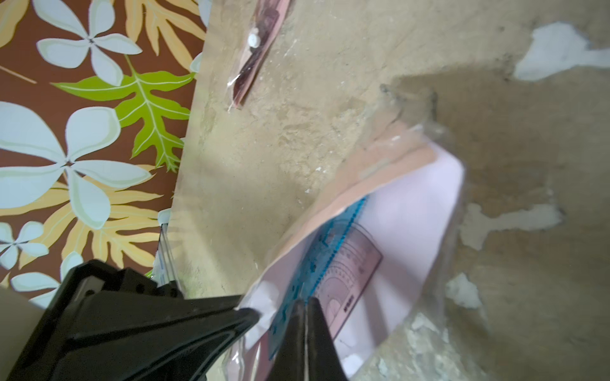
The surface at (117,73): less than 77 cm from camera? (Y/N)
Y
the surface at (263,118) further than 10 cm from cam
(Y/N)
Y
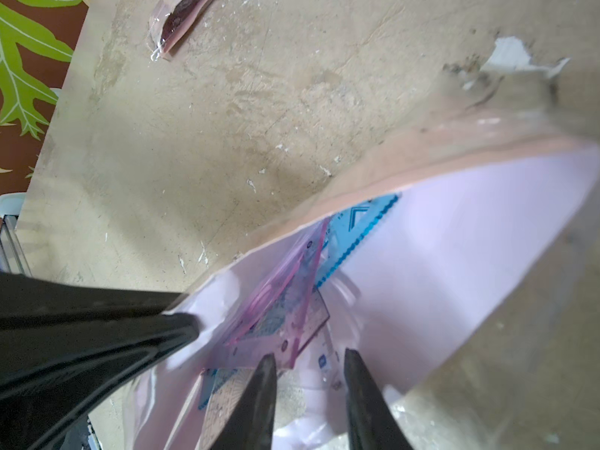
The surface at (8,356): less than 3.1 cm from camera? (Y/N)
N
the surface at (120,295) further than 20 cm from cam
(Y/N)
N
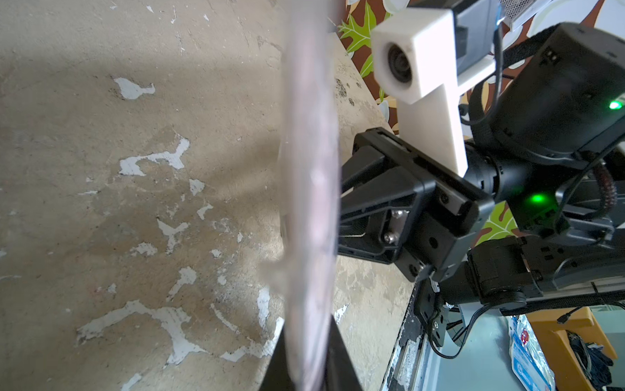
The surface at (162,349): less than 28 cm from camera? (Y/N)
Y
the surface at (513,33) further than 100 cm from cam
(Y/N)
N
